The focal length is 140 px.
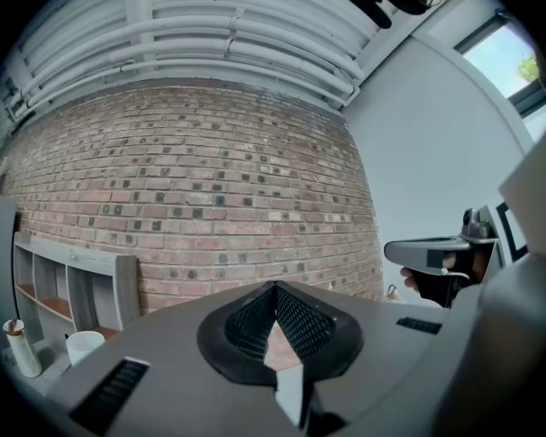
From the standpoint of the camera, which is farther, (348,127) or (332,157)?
(348,127)

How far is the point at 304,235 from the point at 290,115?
82.5 centimetres

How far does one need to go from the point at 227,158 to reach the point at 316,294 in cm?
65.4

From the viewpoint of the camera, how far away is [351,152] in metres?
0.96

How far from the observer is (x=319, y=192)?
0.73 m

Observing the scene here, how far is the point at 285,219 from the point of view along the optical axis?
0.62 metres

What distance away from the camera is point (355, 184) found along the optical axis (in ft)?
2.86

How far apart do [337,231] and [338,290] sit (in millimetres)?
324

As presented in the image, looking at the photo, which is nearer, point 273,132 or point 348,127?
point 273,132

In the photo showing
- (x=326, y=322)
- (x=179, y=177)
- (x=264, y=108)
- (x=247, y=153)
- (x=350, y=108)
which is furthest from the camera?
(x=350, y=108)

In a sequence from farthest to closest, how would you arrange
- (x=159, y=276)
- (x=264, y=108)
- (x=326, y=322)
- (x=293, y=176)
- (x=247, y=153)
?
(x=264, y=108) → (x=293, y=176) → (x=247, y=153) → (x=159, y=276) → (x=326, y=322)

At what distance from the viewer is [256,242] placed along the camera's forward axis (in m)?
0.55

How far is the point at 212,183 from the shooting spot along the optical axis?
21.26 inches

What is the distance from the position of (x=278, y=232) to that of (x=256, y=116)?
2.300 feet

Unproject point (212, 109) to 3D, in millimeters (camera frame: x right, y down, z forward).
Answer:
(-352, -628, 620)

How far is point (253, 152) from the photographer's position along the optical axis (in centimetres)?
64.2

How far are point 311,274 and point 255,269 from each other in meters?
0.27

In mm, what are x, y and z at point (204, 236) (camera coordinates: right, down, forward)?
(-265, 70, 490)

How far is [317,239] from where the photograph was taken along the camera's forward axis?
65.6cm

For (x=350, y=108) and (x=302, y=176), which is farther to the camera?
(x=350, y=108)

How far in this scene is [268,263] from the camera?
54.9 centimetres

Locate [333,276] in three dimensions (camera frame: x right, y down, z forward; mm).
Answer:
(315, 301, 643)

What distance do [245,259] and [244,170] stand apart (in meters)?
0.40
